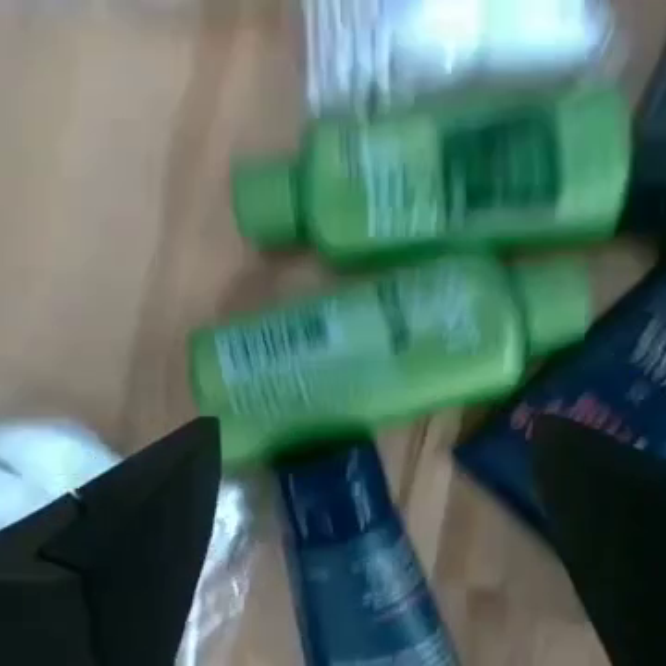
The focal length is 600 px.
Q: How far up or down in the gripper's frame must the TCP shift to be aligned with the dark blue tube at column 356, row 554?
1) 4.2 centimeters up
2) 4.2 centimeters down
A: 2
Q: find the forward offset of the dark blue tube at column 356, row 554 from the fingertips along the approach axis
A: 1.8 centimeters.
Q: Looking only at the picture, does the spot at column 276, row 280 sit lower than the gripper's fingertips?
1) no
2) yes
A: 1
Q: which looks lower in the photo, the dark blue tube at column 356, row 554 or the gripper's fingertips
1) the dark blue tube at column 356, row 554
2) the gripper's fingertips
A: 1
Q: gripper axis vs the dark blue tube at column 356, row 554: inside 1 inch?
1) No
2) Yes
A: 1
